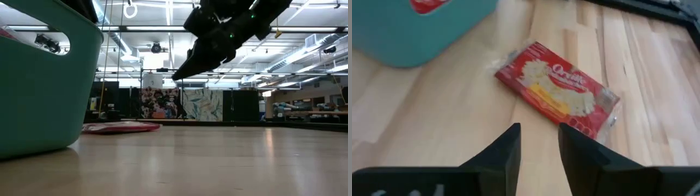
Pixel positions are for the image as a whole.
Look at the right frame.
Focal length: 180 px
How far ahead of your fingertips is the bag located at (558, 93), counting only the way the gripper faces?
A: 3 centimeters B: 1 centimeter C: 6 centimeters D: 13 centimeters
D: 13 centimeters
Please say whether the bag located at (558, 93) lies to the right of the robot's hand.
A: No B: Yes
B: Yes
